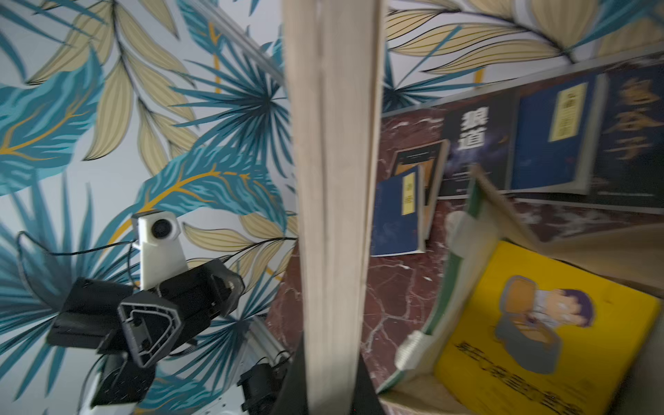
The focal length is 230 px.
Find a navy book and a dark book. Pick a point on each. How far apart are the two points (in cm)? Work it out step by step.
Navy book: at (397, 235), depth ~ 51.0 cm
Dark book: at (480, 126), depth ~ 48.1 cm
Offset across the image ~ 26.9 cm
Depth offset = 51.0 - 48.1 = 2.9 cm
Straight-line distance = sqrt(offset across the image**2 + depth offset**2) = sqrt(26.9**2 + 2.9**2) = 27.1 cm
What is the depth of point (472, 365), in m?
0.314
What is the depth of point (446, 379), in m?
0.328
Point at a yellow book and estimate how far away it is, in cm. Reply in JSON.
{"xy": [543, 346], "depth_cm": 27.5}
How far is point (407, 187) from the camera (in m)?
0.533
